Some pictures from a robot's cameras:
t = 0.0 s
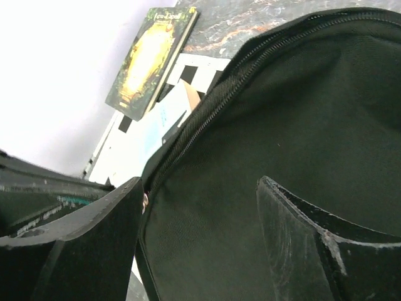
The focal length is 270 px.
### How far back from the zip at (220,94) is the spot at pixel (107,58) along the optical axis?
0.390 m.

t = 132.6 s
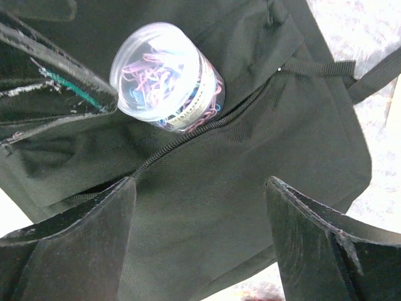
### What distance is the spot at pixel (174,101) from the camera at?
0.148 m.

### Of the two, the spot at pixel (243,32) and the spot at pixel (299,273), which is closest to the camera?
The spot at pixel (299,273).

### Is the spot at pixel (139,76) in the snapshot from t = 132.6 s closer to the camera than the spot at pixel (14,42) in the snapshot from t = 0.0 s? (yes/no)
Yes.

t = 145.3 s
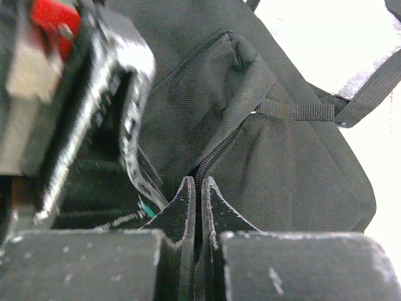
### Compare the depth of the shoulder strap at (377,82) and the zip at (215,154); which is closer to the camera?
The zip.

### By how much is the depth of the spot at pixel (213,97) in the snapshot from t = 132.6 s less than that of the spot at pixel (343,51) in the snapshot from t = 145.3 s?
0.124 m.

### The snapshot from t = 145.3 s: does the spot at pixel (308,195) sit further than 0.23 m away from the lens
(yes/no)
No.

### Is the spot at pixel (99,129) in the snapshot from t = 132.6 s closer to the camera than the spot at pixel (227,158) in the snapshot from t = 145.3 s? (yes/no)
No.

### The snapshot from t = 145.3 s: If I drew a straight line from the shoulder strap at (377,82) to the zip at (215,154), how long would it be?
0.223 m.

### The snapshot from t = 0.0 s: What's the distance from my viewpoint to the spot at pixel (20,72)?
0.484 m.

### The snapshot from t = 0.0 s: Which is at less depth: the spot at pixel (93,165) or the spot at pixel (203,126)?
The spot at pixel (203,126).

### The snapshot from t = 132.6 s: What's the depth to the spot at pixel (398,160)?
0.359 m.

